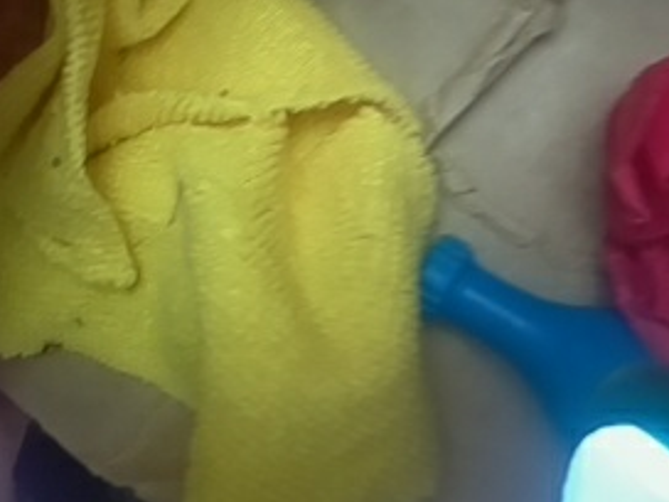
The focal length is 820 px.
**Question:** camera to the spot at pixel (603, 321) distance pls
**Answer:** 6 inches

**Question:** How far away from the viewer does the spot at pixel (483, 183) sit?
**Answer:** 6 inches

**Question:** How far away does the spot at pixel (611, 40) sit from the point where this was shot?
**Answer:** 6 inches

**Question:** What's the depth of the spot at pixel (593, 328) in this frame?
**Answer:** 6 inches

**Question:** distance the spot at pixel (603, 321) and the spot at pixel (611, 40)
**Answer:** 2 inches

